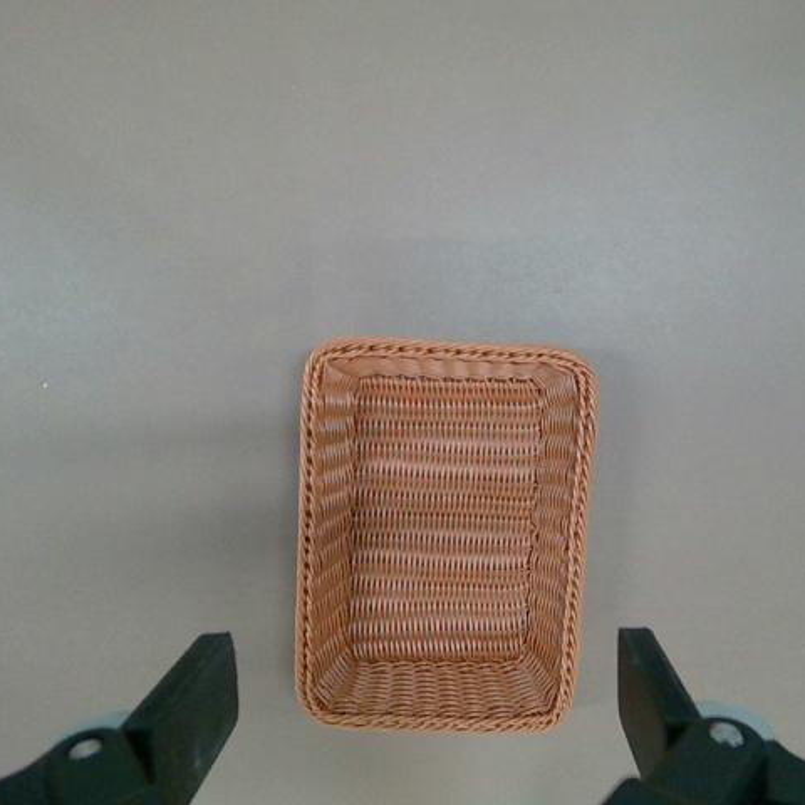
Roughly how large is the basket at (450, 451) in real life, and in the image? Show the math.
Real span ≈ 33.1 cm
Edges: (441, 728), (450, 344)
Span in pixels = sqrt((450 - 441)^2 + (728 - 344)^2) = 384 px
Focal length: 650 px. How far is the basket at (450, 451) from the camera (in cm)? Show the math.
Depth = focal length * real span / span in pixels = 650 * 33.1 / 384 = 56.0 cm
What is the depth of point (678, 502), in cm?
60.3
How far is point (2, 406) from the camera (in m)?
0.576
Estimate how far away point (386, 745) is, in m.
0.617
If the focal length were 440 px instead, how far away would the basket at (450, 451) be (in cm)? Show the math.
Depth = focal length * real span / span in pixels = 440 * 33.1 / 384 = 37.9 cm
